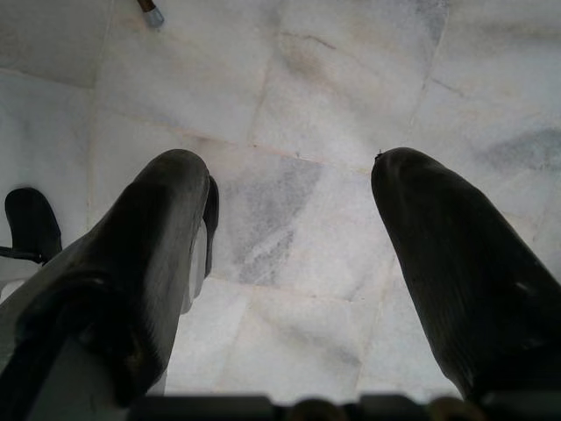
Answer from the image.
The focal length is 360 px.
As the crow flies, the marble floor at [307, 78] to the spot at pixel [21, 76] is 47.5 cm.
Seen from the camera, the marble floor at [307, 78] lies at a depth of 62.2 cm.
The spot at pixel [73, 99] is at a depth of 59.0 cm.
